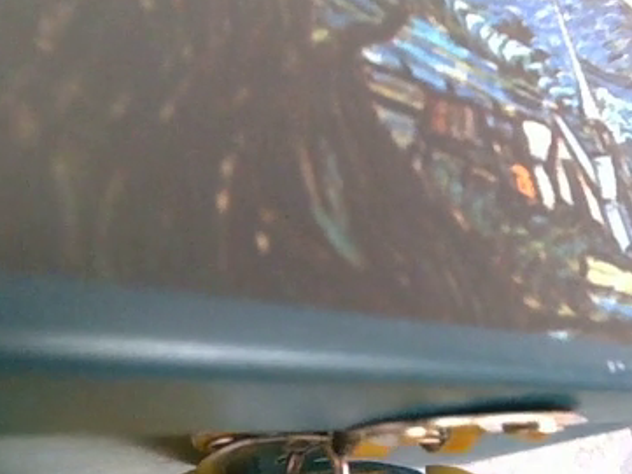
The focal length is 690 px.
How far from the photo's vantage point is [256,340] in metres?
0.04

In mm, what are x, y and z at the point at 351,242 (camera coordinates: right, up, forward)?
(3, 0, 49)

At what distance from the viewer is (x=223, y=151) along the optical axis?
0.151ft

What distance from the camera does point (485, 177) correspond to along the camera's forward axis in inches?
2.40

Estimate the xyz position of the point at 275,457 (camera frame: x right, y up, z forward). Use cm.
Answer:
(-0.4, -2.4, 7.5)

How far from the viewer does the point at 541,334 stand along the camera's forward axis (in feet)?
0.19

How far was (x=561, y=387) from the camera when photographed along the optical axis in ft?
0.20

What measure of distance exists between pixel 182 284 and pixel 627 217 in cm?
5.2

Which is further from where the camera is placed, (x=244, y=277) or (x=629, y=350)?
(x=629, y=350)

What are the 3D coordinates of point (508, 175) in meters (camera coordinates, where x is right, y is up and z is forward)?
(0.018, 0.006, 0.063)

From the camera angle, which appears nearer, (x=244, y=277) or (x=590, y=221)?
(x=244, y=277)

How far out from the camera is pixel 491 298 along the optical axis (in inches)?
2.19

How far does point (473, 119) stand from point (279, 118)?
0.02 meters

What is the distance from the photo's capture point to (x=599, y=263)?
0.218 ft

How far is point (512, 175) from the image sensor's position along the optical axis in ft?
0.21

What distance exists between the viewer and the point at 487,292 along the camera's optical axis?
0.06m

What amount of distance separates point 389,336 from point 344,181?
0.039ft

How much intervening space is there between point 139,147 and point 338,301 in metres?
0.02

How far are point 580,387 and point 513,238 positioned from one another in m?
0.01
